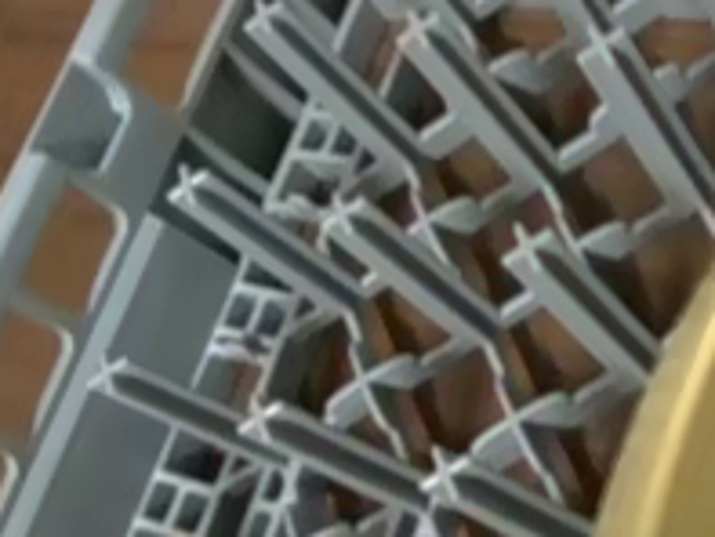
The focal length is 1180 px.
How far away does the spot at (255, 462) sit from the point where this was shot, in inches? 14.7in
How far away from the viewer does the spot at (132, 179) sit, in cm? 37.8cm
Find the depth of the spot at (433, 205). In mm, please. 380mm
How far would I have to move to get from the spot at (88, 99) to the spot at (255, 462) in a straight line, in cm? 11.8cm
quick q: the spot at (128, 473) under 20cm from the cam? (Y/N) N
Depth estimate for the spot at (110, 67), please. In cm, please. 36.7cm
